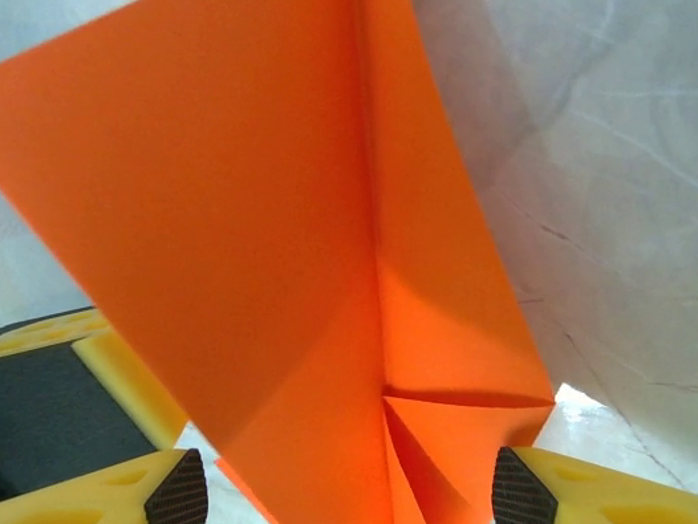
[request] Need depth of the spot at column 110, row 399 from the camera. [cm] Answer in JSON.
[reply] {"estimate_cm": 12}
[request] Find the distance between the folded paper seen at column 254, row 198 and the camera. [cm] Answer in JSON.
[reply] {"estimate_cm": 9}
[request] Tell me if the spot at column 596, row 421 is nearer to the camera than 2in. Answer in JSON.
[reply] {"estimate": false}
